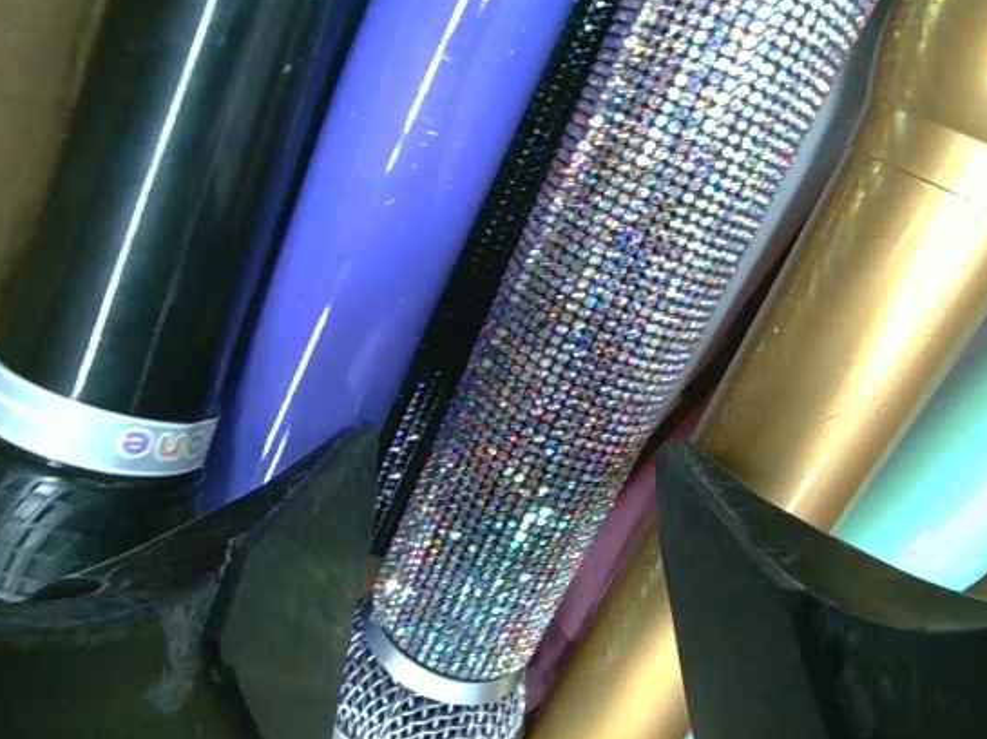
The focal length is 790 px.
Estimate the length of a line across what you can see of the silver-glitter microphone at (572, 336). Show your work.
True size ≈ 3.7 cm
Opposite edges: (493, 301), (685, 386)
Size in the image = √((685 − 493)² + (386 − 301)²) = 210 px
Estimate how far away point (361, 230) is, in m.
0.127
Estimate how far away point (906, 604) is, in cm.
7.2
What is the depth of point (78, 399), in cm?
12.0
